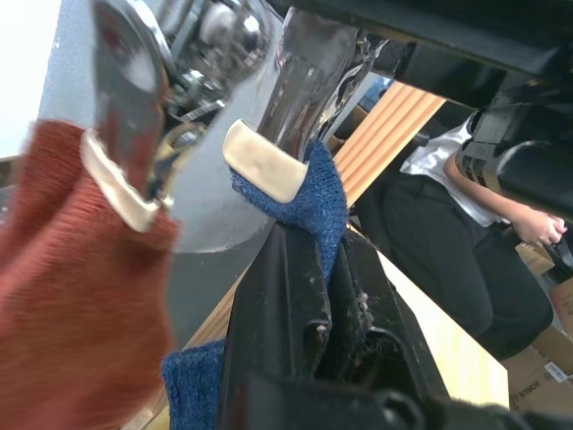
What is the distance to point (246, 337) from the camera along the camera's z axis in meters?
0.06

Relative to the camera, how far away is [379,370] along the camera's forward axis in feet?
0.21

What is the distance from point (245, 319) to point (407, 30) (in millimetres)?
53

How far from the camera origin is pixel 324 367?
0.222ft

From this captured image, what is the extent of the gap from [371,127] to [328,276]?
1.063ft

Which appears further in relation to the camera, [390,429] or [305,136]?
[305,136]

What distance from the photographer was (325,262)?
2.99 inches

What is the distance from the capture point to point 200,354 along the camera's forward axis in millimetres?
86

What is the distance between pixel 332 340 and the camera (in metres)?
0.07

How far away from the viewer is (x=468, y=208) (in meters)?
0.97

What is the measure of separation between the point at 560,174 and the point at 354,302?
0.05 metres

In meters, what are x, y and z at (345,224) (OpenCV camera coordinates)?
(0.012, 0.002, 0.079)

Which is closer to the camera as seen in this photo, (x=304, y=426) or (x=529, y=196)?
(x=304, y=426)

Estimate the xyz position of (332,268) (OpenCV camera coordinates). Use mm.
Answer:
(9, 10, 76)

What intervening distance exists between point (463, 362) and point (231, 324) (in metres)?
0.50

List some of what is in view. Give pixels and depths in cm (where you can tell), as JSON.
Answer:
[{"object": "rust-red sock", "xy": [52, 302]}, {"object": "seated person", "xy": [454, 232]}, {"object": "metal clip", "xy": [277, 144], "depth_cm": 8.0}]

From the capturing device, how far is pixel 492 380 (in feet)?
1.61
